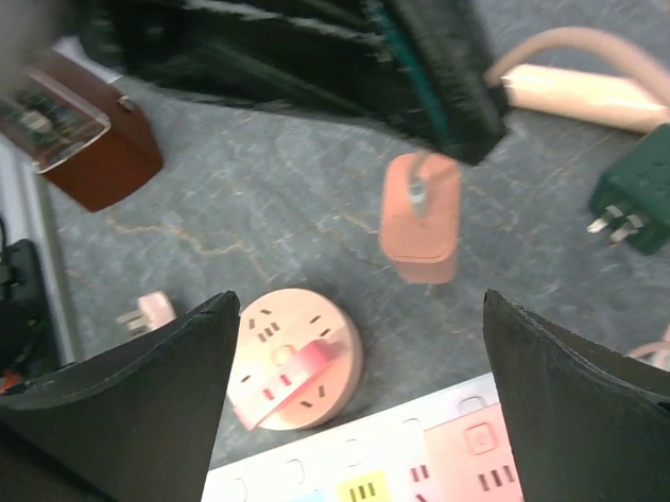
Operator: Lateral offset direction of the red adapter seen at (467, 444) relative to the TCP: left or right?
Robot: I'm going with right.
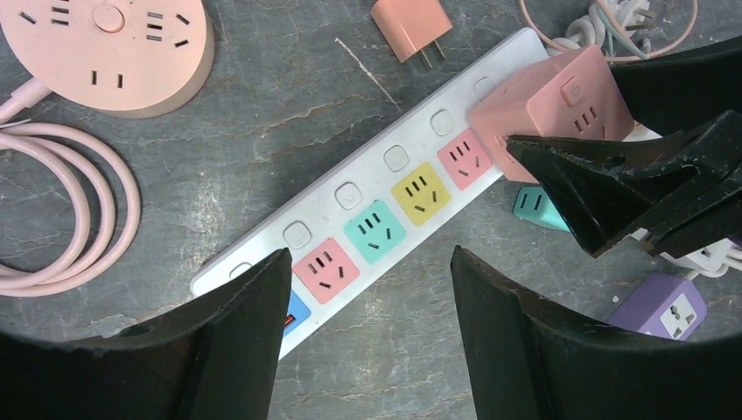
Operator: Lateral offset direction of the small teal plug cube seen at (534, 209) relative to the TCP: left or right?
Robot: I'm going with right.
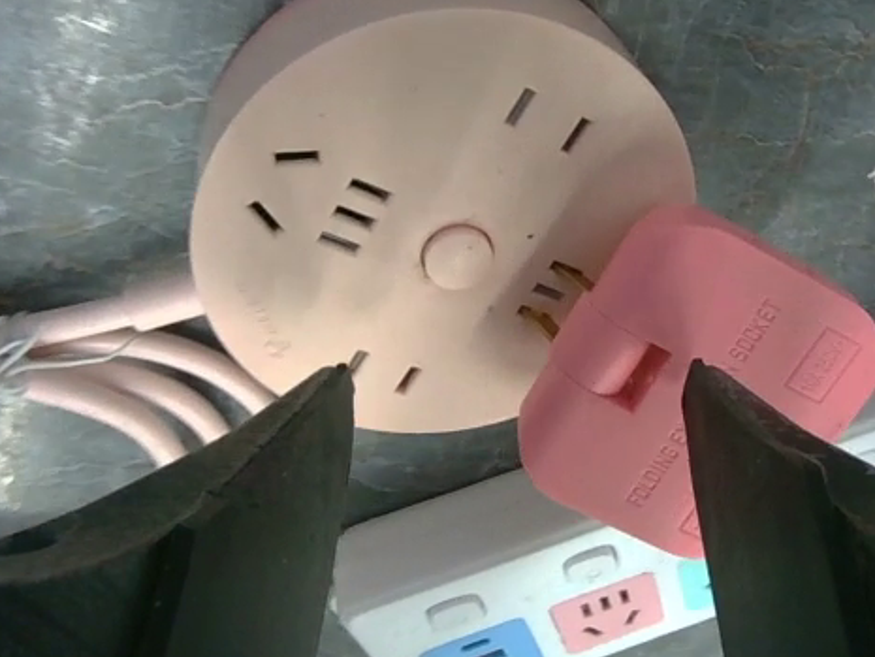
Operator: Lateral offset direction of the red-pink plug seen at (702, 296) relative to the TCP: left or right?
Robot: I'm going with right.
